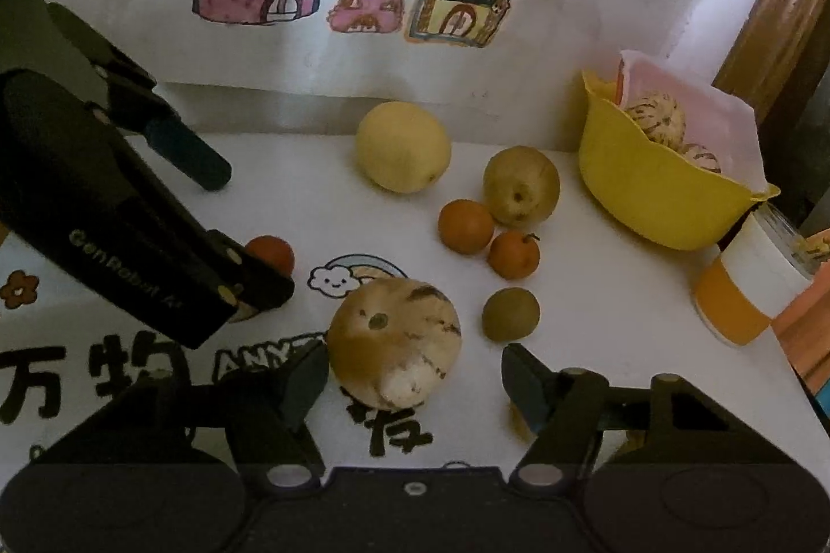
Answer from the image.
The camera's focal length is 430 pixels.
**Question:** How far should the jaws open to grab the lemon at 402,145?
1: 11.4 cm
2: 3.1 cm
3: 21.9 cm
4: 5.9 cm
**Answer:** 4

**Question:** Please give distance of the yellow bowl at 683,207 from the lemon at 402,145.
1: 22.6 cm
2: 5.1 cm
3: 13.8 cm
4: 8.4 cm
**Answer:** 1

